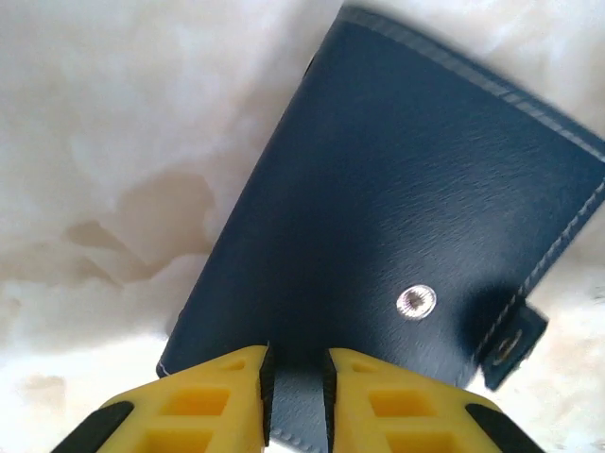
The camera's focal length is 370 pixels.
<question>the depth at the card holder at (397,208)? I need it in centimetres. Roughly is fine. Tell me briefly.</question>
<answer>I'd say 9 centimeters.</answer>
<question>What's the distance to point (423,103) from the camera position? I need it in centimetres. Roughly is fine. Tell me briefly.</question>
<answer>I'd estimate 8 centimeters.</answer>
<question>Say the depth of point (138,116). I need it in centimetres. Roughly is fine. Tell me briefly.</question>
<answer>Around 9 centimeters.</answer>
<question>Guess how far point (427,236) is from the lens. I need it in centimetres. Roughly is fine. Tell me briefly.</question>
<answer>Looks like 9 centimeters.</answer>
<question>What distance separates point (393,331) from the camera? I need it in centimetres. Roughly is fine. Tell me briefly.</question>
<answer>I'd say 9 centimeters.</answer>
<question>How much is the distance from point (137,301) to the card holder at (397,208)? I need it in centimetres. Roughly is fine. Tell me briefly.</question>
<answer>approx 8 centimeters</answer>
